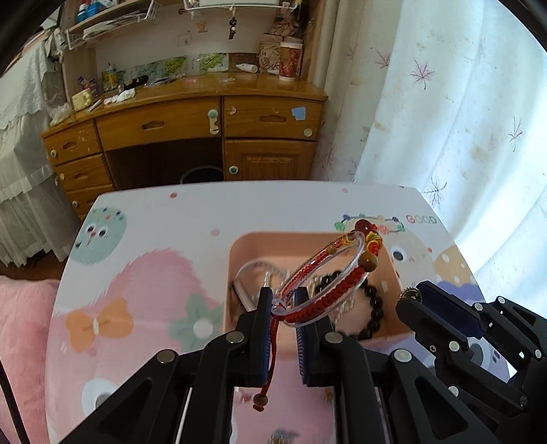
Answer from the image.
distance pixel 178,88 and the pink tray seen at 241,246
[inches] 28.7 inches
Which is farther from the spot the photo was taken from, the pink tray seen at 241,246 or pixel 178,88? pixel 178,88
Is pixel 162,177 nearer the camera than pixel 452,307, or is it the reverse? pixel 452,307
